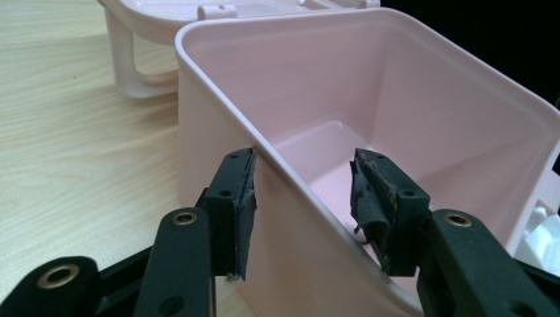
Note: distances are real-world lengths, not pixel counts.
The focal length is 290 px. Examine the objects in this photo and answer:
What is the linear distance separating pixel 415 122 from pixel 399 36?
3.15 inches

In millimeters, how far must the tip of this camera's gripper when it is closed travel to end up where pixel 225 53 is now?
104

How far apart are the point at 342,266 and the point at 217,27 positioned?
0.457 ft

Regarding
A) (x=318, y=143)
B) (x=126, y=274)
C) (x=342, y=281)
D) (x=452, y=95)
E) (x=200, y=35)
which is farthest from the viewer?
(x=318, y=143)

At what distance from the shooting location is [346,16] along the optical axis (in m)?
0.227

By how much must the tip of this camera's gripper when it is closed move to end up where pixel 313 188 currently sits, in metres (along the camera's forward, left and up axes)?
(0.148, -0.021, -0.019)

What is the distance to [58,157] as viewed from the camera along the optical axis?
21.0cm

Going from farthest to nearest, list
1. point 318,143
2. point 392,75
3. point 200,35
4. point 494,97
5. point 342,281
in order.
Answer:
point 318,143 > point 392,75 > point 494,97 > point 200,35 > point 342,281

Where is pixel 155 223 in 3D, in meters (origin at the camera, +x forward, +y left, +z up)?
(0.200, 0.087, -0.046)

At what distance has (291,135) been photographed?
0.290 m

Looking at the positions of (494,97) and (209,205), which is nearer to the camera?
(209,205)

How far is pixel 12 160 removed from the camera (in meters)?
0.199

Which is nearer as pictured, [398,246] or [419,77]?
[398,246]

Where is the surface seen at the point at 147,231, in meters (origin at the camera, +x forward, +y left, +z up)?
(0.195, 0.091, -0.050)

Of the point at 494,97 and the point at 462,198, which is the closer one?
the point at 494,97

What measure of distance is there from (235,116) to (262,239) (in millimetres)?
56

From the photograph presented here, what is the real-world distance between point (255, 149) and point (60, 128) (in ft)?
0.692

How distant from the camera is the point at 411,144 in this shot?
0.927ft

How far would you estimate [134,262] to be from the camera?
6.4 cm

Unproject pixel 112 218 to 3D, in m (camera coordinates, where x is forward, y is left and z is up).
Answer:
(0.193, 0.114, -0.041)

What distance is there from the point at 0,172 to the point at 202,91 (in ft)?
0.583

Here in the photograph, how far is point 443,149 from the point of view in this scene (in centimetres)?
26.0

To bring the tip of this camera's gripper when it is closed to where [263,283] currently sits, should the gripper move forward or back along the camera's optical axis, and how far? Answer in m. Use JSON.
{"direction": "forward", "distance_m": 0.035}

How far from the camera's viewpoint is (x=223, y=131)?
0.116 meters

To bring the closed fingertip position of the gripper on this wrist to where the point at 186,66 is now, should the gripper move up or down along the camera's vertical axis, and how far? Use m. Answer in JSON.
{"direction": "up", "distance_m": 0.046}

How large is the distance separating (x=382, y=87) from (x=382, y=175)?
228 mm

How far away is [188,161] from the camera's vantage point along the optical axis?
178 millimetres
